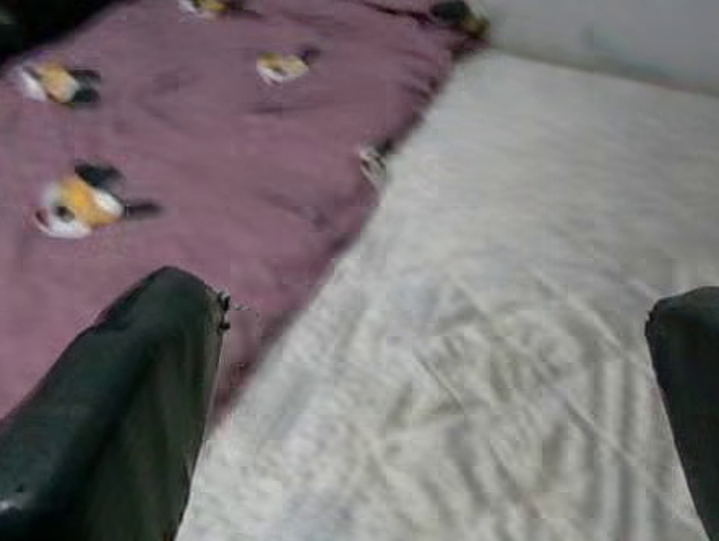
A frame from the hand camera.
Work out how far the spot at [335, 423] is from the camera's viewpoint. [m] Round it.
Approx. 0.54 m.
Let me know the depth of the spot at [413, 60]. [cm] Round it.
Approx. 107 cm.
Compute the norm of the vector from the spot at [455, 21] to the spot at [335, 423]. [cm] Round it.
Approx. 85 cm.
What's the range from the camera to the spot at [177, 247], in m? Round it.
Approx. 0.67 m.
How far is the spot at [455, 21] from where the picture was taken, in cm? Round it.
Approx. 115 cm.
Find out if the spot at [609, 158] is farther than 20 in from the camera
Yes.
